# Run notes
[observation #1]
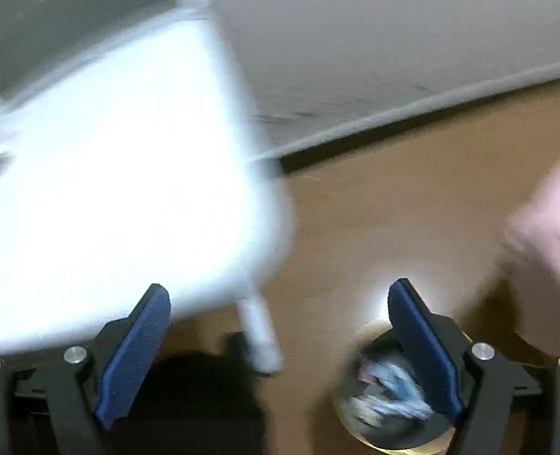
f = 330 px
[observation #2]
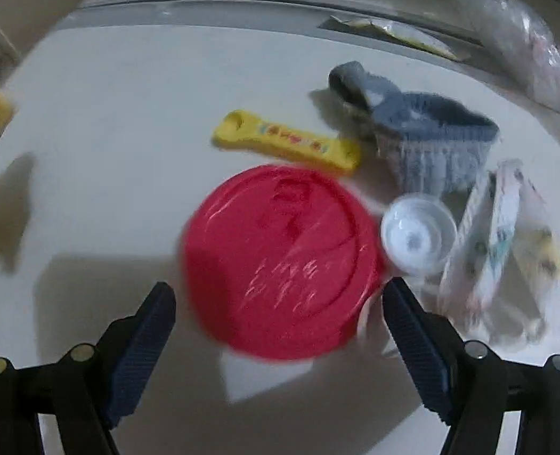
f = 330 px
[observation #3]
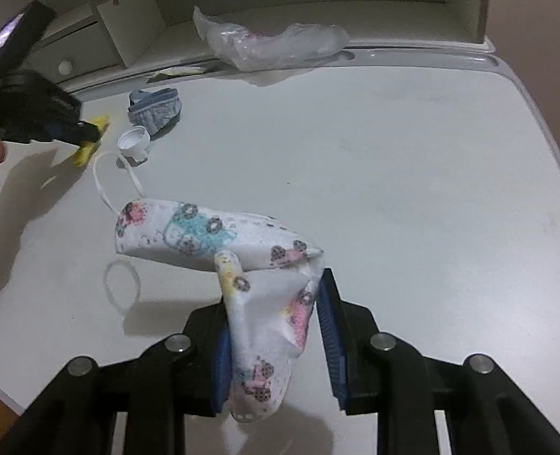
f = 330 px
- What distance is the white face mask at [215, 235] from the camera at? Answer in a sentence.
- From where the picture was taken, the white face mask at [215, 235] is about 4.2 inches away.
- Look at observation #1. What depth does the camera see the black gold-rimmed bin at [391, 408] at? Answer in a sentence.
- The black gold-rimmed bin at [391, 408] lies at roughly 23.3 inches from the camera.
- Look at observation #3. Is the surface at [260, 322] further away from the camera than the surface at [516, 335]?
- Nope
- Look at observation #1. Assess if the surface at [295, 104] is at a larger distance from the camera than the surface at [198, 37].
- Yep
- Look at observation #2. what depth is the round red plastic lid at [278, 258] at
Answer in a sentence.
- Looking through the camera, the round red plastic lid at [278, 258] is about 5.0 inches away.
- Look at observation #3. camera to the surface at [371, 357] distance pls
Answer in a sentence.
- The camera depth at the surface at [371, 357] is 3.0 inches.
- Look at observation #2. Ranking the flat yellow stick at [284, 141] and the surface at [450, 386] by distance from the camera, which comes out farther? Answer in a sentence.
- Of the flat yellow stick at [284, 141] and the surface at [450, 386], the more remote from the camera is the flat yellow stick at [284, 141].
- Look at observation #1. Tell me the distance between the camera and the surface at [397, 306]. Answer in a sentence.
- The distance between the camera and the surface at [397, 306] comes out to 4.1 inches.
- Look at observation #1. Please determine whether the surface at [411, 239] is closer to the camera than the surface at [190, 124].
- Nope
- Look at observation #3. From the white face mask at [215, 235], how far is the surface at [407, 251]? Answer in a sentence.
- Measured point to point, the white face mask at [215, 235] and the surface at [407, 251] are 5.0 inches apart.
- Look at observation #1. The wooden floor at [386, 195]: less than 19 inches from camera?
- Nope
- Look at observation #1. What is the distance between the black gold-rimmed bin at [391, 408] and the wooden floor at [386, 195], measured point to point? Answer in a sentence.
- The wooden floor at [386, 195] lies at a distance from the black gold-rimmed bin at [391, 408] of about 23.4 inches.
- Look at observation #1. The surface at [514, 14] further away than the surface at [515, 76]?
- Nope
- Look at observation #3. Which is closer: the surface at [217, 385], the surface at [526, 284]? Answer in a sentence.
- From the camera's viewpoint, the closer of the surface at [217, 385] and the surface at [526, 284] is the surface at [217, 385].
